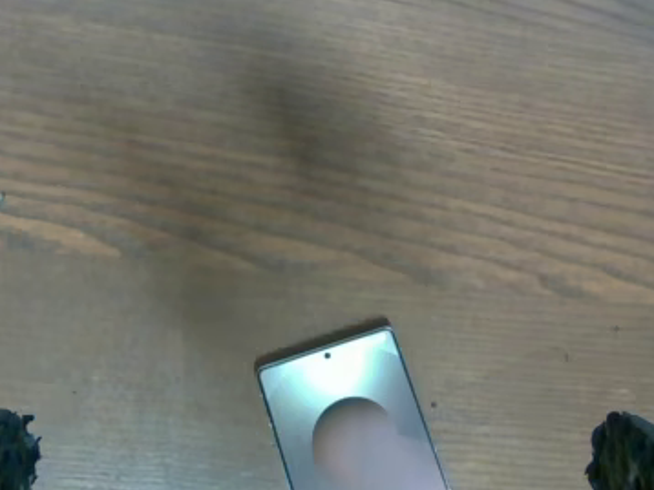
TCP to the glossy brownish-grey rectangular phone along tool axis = 14 cm
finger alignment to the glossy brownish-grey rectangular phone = Right by 3 cm and down by 17 cm
